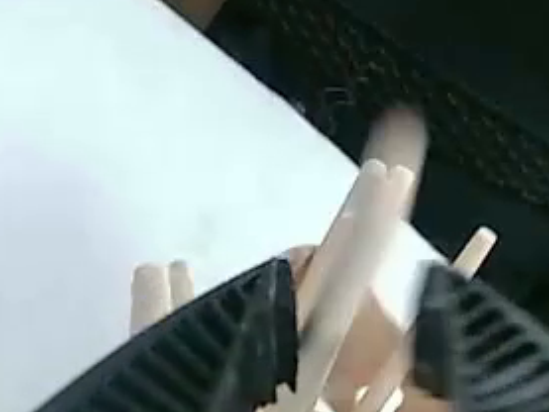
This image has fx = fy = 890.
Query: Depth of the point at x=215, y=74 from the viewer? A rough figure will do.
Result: 46 centimeters.
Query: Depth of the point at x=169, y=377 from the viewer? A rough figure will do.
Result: 11 centimeters.
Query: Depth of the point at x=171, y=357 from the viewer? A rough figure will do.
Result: 11 centimeters.
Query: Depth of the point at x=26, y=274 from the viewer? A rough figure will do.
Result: 36 centimeters.
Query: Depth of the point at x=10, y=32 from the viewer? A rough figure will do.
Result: 42 centimeters.
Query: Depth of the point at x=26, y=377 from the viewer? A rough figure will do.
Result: 34 centimeters.
